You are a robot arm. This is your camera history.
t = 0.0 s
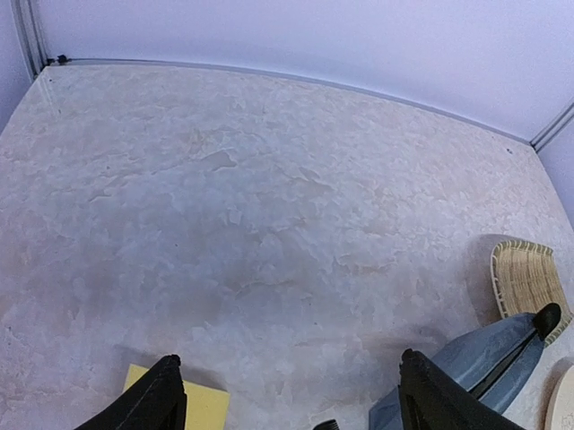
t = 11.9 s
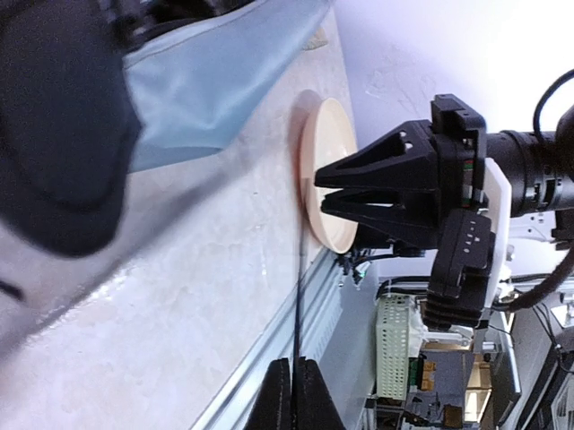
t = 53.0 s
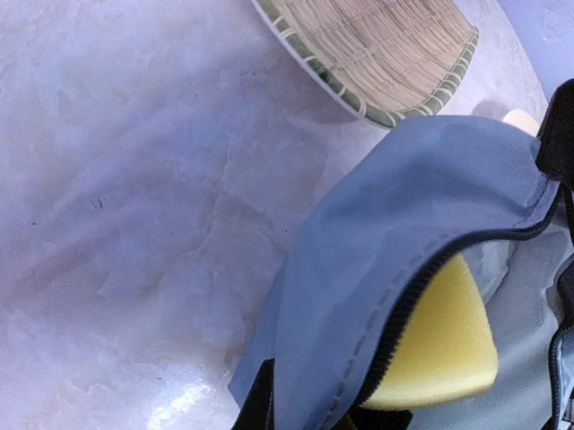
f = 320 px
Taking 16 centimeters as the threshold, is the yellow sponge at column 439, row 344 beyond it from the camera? no
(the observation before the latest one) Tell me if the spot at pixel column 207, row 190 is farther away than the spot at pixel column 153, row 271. yes
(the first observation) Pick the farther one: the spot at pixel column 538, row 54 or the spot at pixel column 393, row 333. Of the spot at pixel column 538, row 54 and the spot at pixel column 393, row 333, the one farther from the camera is the spot at pixel column 538, row 54.
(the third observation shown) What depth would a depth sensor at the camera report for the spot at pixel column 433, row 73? Relative to the camera, the spot at pixel column 433, row 73 sits at a depth of 19.7 centimeters.
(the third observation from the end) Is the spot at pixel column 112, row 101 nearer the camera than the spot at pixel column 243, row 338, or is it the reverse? For the spot at pixel column 112, row 101 versus the spot at pixel column 243, row 338, closer to the camera is the spot at pixel column 243, row 338.
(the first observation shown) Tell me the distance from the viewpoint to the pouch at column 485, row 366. Measured from the camera, the pouch at column 485, row 366 is 21.9 centimeters away.
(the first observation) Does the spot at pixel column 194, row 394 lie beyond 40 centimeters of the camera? no
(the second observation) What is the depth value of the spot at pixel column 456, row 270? The range from the camera to the spot at pixel column 456, row 270 is 10.4 centimeters.
